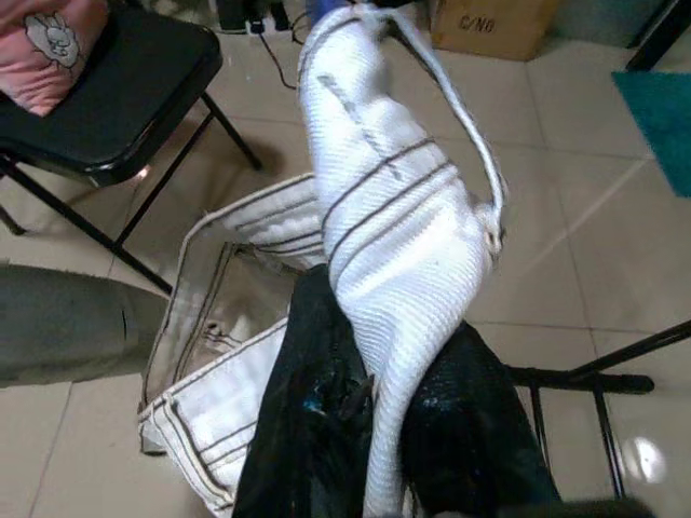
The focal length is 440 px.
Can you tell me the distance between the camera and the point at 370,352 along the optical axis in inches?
2.54

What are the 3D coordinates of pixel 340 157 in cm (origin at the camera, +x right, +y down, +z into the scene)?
(-0.2, -1.6, 7.1)

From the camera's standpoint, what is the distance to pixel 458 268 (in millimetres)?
67

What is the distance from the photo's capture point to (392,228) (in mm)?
68

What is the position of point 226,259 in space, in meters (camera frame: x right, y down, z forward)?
(-0.058, 0.002, 0.201)

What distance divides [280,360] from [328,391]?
0.011 m

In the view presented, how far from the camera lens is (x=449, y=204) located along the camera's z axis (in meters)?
0.071

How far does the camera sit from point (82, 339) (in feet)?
1.110

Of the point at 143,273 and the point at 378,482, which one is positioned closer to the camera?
the point at 378,482

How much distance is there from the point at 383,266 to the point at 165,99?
0.773m

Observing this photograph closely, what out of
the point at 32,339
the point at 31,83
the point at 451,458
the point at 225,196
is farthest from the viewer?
the point at 225,196

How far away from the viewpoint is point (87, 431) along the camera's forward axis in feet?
2.634

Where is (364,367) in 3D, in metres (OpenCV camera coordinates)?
(0.002, 0.017, 0.064)

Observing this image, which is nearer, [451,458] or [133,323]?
[451,458]

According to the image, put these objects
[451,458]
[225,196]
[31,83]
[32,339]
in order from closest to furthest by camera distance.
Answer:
1. [451,458]
2. [32,339]
3. [31,83]
4. [225,196]

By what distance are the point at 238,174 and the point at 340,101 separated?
103.8 centimetres

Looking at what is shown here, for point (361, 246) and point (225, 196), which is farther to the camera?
point (225, 196)

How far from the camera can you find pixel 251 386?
0.445 feet

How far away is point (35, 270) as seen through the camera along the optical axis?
1.038ft

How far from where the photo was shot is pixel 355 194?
2.74 inches

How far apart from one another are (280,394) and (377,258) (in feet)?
0.080

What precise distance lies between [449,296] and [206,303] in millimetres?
181

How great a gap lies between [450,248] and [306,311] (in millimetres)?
25
